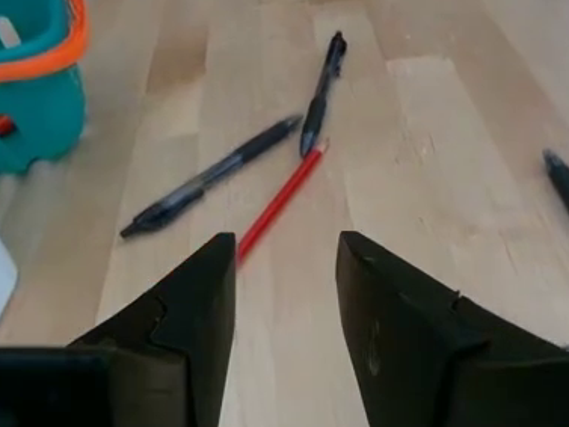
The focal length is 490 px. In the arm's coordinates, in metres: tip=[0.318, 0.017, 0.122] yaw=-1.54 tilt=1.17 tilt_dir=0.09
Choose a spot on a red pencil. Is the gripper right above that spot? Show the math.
Red pencil: at (281, 201)
Spot straight below the gripper: below the image
Offset right in the image ≈ -0.008 m
Offset up in the image ≈ 0.133 m
Image right, in the arm's axes = (cos(yaw), sin(yaw)) = (cos(-1.54), sin(-1.54)) = (0.031, -1.000)
Image up, in the arm's axes = (-sin(yaw), cos(yaw)) = (1.000, 0.031)
Move = offset right × image right + offset up × image up = -0.008 × (0.031, -1.000) + 0.133 × (1.000, 0.031) = (0.133, 0.012) m
Target = tip + move = (0.318, 0.017) + (0.133, 0.012) = (0.451, 0.029) m
Distance to move = √(0.133² + 0.012²) = 0.134 m
Lined up (within 0.02 m)? 0.134 ≥ 0.02, so no
